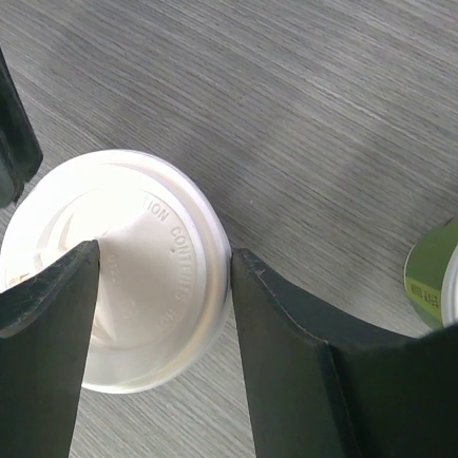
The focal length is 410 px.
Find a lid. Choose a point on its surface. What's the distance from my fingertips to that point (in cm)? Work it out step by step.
Where the fingertips would meet: at (163, 258), depth ≈ 14.9 cm
Lid: at (164, 293), depth ≈ 13.8 cm
Forward = object depth − fingertip depth = 13.8 − 14.9 = -1.1 cm
Right of the fingertips ≈ 0.0 cm
Down from the fingertips ≈ 1.0 cm
Straight-line distance = √(forward² + right² + down²) = √((-1.1)² + 0.0² + 1.0²) = 1.5 cm
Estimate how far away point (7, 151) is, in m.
0.145
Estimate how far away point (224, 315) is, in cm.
14.1
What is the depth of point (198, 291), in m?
0.135
